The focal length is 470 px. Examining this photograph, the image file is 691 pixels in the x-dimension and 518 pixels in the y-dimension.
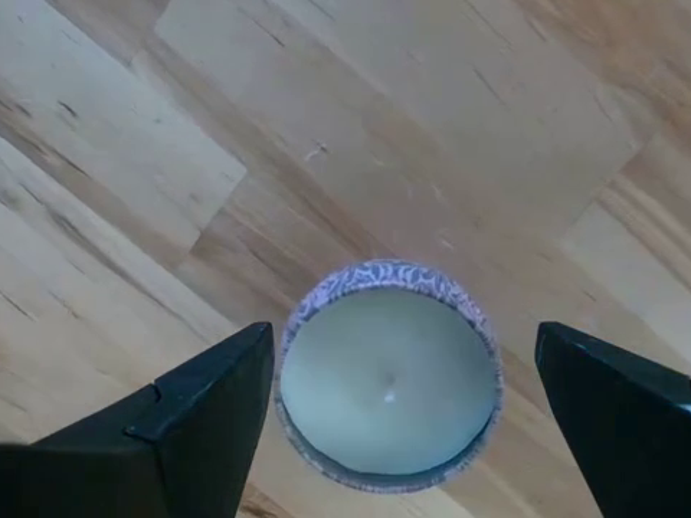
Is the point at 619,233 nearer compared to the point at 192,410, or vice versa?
the point at 192,410

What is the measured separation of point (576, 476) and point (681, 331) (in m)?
0.06

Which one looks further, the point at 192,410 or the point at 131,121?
the point at 131,121

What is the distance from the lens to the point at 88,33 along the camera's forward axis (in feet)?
0.48

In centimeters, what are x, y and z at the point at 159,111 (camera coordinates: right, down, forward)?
(-5.8, -4.6, 14.9)

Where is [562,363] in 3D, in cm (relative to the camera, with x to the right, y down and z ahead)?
(4.4, 2.1, 9.2)

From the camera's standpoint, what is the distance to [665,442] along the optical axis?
0.07 meters

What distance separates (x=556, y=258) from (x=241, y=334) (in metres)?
0.10

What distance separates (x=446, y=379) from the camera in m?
0.11

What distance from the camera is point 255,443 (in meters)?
0.10

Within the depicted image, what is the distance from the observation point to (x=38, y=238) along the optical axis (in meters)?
0.16

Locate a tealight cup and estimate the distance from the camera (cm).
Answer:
[390,379], 11.0 cm

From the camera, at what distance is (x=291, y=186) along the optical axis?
0.15m

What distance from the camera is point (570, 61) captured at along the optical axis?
0.13 m

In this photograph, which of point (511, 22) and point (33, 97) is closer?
point (511, 22)

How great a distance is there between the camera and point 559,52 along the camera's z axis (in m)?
0.13

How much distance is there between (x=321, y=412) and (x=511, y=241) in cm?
7.8

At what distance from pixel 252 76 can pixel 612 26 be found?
107 mm
